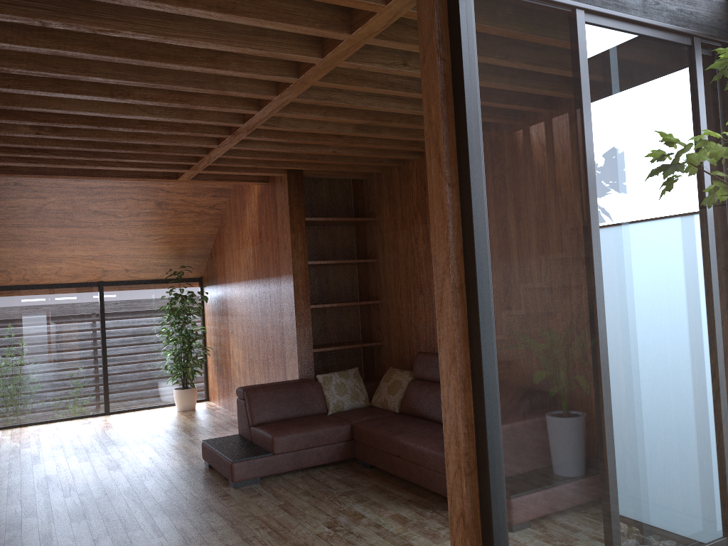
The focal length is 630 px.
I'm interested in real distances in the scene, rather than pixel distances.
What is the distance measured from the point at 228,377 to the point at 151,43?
16.3 feet

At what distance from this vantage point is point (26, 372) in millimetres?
6970

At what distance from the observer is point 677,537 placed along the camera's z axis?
4.80 feet

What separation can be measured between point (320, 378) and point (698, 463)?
153 inches

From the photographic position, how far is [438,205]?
2.09 meters

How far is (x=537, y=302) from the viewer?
1827mm

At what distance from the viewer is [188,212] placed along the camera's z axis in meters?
6.81

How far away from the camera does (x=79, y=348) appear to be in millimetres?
7245

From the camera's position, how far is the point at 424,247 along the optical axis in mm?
5099

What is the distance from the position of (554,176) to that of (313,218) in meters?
3.86

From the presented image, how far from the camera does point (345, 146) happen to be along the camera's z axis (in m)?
4.49

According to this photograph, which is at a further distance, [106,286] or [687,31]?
[106,286]

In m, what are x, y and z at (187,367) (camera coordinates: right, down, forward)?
(-2.16, 1.05, 7.29)

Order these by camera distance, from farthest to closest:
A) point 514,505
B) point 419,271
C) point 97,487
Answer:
point 419,271 → point 97,487 → point 514,505

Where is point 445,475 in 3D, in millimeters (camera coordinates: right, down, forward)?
(408, 1145, 3619)

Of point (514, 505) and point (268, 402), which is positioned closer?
point (514, 505)

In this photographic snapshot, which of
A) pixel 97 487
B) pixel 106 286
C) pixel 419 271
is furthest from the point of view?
pixel 106 286

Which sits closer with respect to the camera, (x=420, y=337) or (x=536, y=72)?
(x=536, y=72)

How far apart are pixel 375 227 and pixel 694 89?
14.6 feet

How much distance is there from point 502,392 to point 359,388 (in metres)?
3.26

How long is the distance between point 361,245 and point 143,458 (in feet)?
8.72

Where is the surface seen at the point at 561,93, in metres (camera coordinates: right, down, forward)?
(0.51, -0.50, 1.71)

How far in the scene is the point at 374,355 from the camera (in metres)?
5.90
